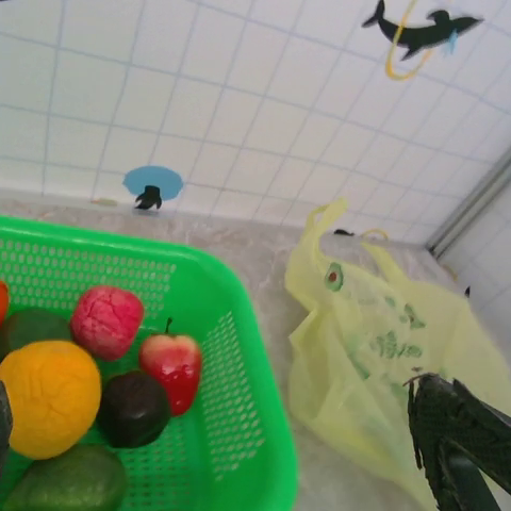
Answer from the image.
**If the goal is clearance from the dark green fruit at (134, 414), is the correct sideways move for the gripper right or left?
a: right
b: left**
a: right

**To avoid the bag at (373, 332), does the gripper go right or left?
a: left
b: right**
a: left

**Along the gripper's pointing axis, does a displacement of 400 millimeters bring the fingertips beyond the plane level with the green basket at (224, 457)?
a: Yes
b: No**
a: Yes

**From the viewpoint of the camera, is the green basket at (224, 457) to the right or left of the bag at (373, 332)?
a: right
b: left**
b: left

**For the bag at (373, 332) to reach the green basket at (224, 457), which vertical direction in the image does it need to move?
a: up
b: down**
b: down

**The direction from the bag at (373, 332) to the dark green fruit at (134, 414) in the image: down or up?
a: down
b: up**
a: down

**Is 200 millimeters of forward travel enough to carry the fingertips beyond the point where they line up with the dark green fruit at (134, 414)?
a: Yes
b: No**
a: Yes

